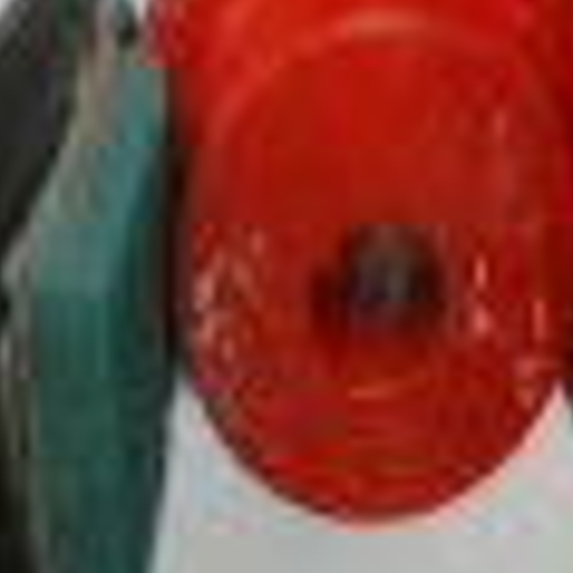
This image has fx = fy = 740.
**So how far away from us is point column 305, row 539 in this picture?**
about 365 mm

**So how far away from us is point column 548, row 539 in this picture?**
about 389 mm

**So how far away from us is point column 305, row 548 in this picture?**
about 367 mm

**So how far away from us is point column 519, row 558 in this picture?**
about 390 mm

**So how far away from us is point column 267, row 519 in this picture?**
about 360 mm

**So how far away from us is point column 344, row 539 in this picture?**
about 368 mm

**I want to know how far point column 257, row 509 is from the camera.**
about 358 mm

